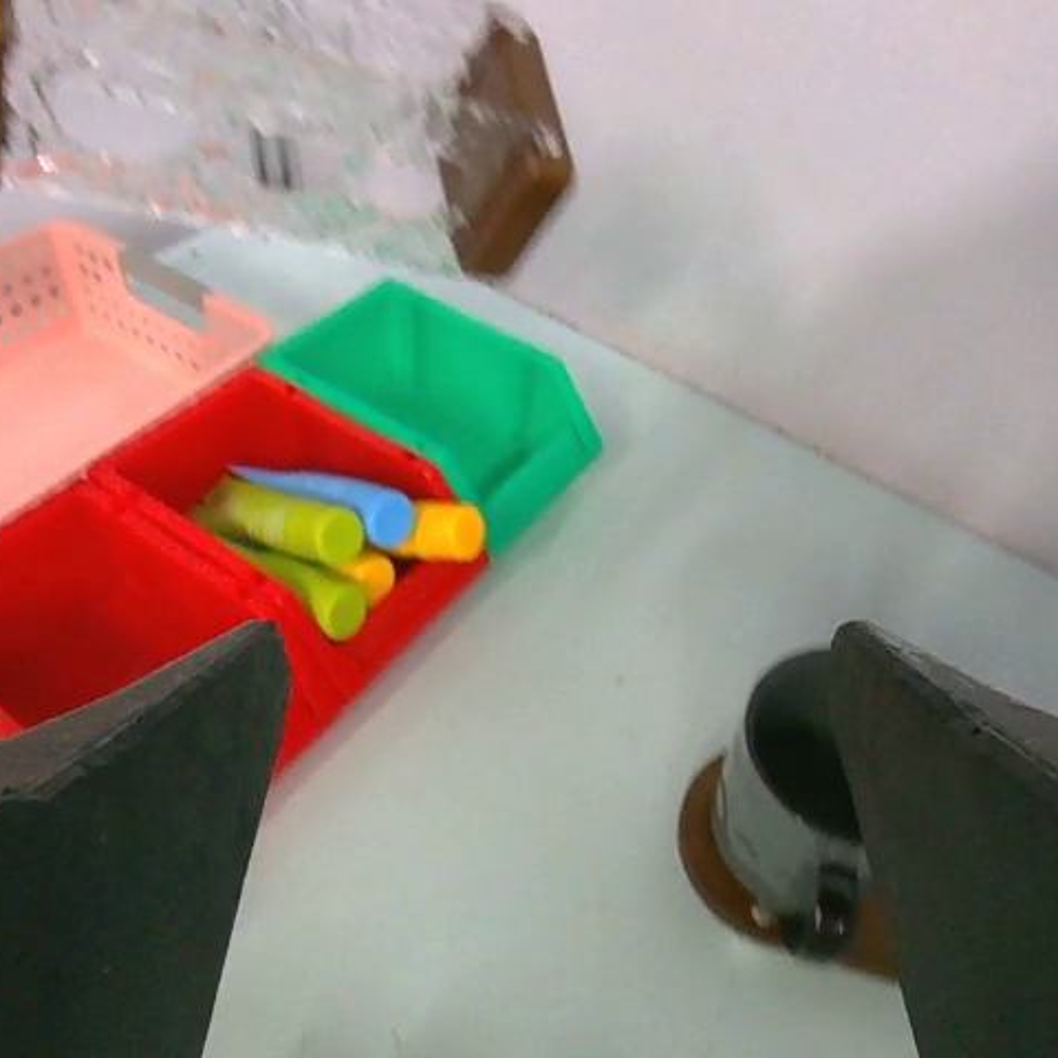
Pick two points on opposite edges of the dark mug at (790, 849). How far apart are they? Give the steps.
Physical size ≈ 10.6 cm
Opposite edges: (760, 681), (809, 956)
Apparent size = √((809 - 760)² + (956 - 681)²) = 279 px
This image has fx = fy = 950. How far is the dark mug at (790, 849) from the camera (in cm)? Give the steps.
Depth = focal length × physical size / apparent size = 950 × 10.6 / 279 = 36.1 cm
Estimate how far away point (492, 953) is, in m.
0.421
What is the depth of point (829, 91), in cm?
54.4
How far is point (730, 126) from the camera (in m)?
0.591
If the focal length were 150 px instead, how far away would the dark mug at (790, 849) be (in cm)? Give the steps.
Depth = focal length × physical size / apparent size = 150 × 10.6 / 279 = 5.7 cm
